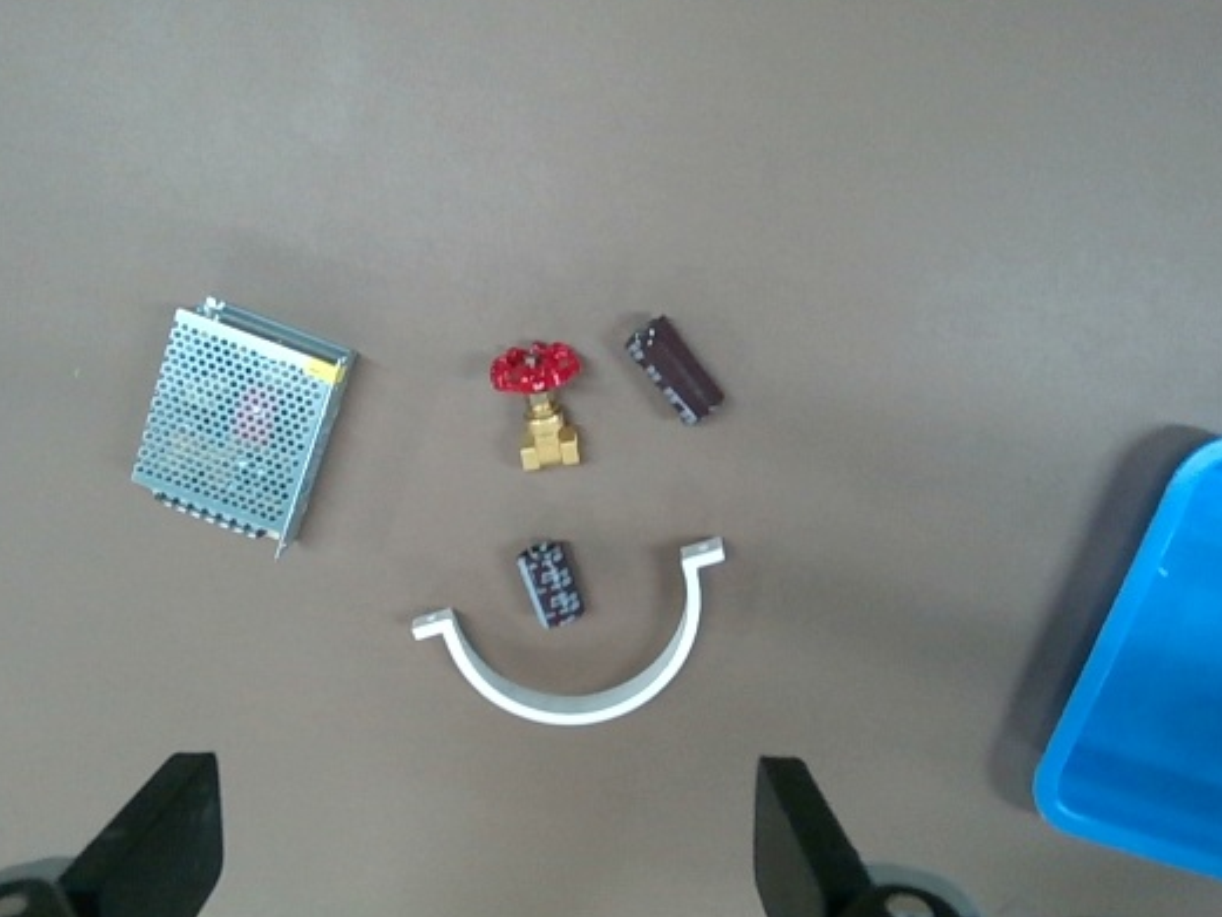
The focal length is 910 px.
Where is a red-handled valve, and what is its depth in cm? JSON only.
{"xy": [538, 402], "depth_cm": 53.3}
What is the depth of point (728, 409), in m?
0.551
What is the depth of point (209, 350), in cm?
52.6
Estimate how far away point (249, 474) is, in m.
0.543
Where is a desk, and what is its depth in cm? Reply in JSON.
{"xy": [843, 127], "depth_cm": 51.6}
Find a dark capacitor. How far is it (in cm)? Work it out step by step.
Location: (674, 367)
Opposite edges: (640, 326), (709, 412)
Size in the image = sqrt((709 - 640)^2 + (412 - 326)^2) = 110 px
Physical size: about 6.4 cm
Depth = focal length * physical size / size in the image = 910 * 6.4 / 110 = 52.9 cm
